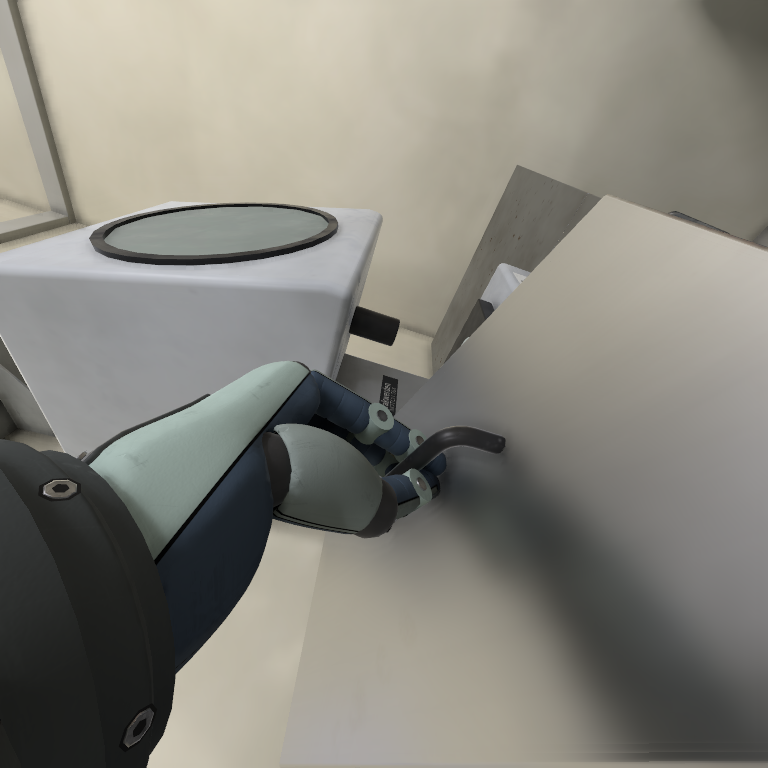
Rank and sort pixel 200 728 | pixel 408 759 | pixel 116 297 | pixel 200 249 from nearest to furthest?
pixel 408 759 → pixel 116 297 → pixel 200 249 → pixel 200 728

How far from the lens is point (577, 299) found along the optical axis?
12.9 cm

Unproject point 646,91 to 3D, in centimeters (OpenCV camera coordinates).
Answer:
(71.6, -79.7, 88.6)

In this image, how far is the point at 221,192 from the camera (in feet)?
3.707

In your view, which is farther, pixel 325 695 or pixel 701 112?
pixel 701 112

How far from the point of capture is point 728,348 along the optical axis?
7.7 cm

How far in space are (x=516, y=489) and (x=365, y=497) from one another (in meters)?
0.055

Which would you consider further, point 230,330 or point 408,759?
point 230,330

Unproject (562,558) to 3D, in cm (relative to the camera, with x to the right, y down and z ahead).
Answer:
(4.8, 4.7, 8.8)

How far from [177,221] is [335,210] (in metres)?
0.230

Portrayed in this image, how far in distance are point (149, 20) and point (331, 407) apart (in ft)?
4.578

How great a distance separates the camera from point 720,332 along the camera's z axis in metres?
0.080

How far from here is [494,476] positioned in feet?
0.404

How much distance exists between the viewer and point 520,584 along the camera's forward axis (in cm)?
9.4

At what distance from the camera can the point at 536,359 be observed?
13.3 cm

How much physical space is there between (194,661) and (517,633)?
58.8 cm

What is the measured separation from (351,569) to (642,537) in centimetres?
15.2

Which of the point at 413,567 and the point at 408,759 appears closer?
the point at 408,759

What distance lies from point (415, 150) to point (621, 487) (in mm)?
1194

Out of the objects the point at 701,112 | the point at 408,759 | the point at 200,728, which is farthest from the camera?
the point at 701,112

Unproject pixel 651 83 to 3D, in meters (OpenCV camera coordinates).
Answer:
(0.721, -0.810, 0.876)

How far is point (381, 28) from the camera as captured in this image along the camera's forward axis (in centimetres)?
85.5

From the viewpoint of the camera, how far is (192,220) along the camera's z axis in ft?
1.483
